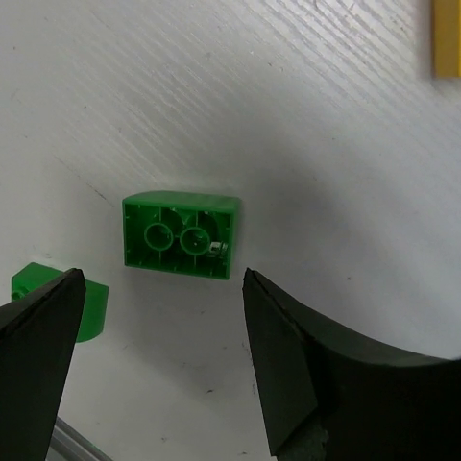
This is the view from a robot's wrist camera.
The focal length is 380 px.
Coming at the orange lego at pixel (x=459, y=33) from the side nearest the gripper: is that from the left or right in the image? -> Left.
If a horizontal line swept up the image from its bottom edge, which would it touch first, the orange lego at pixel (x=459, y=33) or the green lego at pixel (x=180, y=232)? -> The green lego.
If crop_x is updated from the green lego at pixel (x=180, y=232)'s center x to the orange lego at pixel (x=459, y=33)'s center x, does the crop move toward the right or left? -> Right.
